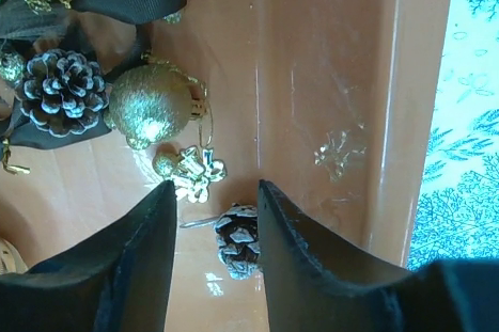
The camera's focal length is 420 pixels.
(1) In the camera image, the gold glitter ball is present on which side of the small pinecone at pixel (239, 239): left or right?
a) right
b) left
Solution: b) left
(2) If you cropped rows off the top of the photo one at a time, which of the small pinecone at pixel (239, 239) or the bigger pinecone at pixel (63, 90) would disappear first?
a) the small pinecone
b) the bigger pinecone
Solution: b) the bigger pinecone
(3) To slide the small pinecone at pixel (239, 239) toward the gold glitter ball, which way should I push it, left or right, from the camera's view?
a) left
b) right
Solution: a) left
